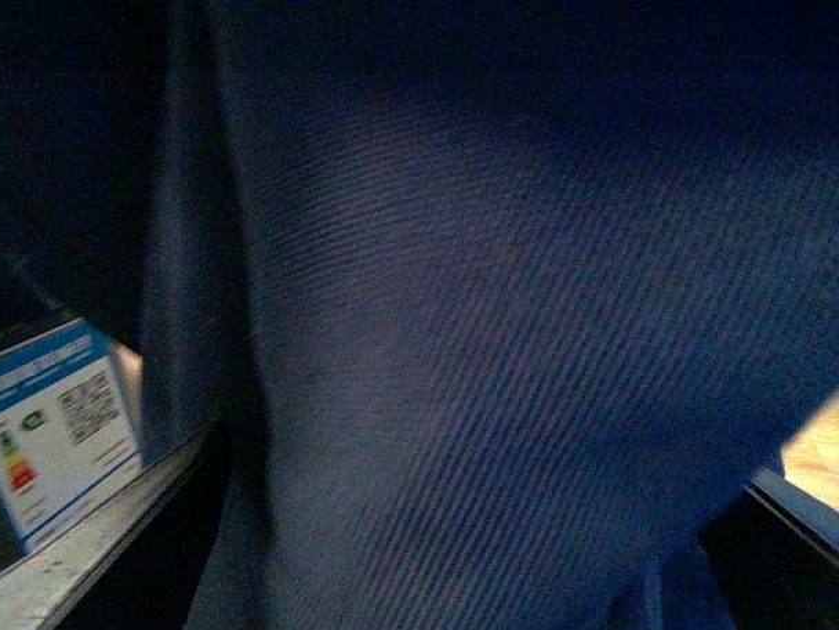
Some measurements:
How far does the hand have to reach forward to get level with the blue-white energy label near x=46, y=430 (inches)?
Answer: About 4.1 in, forward only.
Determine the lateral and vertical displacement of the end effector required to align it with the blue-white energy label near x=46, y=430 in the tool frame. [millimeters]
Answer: Move the gripper 161 mm left and 84 mm down.
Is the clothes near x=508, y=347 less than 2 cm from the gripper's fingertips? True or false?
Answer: False
